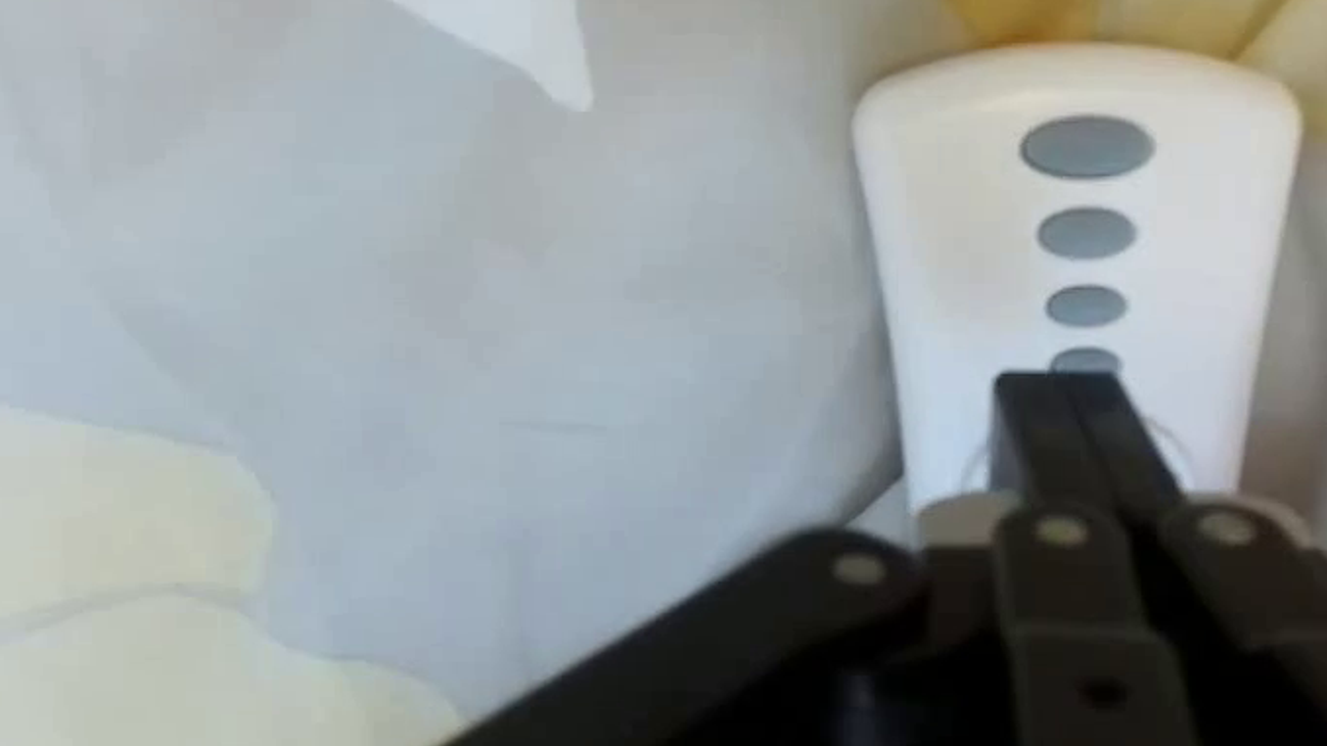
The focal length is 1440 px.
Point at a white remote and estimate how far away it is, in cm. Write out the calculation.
Position in the image: (948, 218)
Edges: (885, 311), (1279, 251)
Size in pixels = sqrt((1279 - 885)^2 + (311 - 251)^2) = 399 px
Actual size: about 5.3 cm
Depth = focal length * actual size / size in pixels = 1440 * 5.3 / 399 = 19.1 cm
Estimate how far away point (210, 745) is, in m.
0.270
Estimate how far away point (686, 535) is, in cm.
23.7
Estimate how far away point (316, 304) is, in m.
0.235
